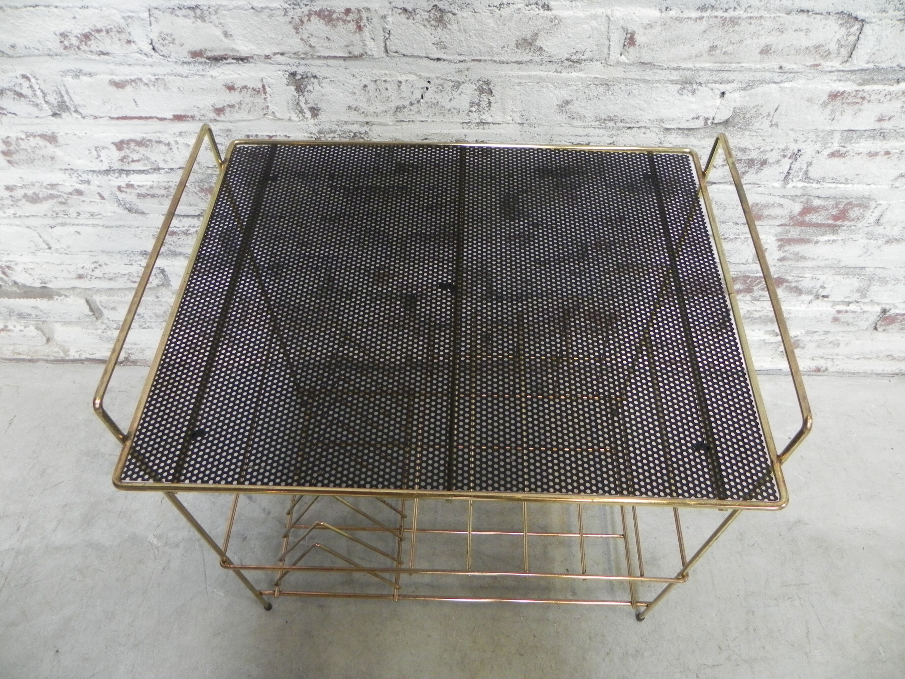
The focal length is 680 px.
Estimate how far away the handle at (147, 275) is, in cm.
57.6
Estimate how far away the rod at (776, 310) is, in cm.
56.8
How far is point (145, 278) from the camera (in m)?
0.573
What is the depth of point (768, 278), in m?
0.565
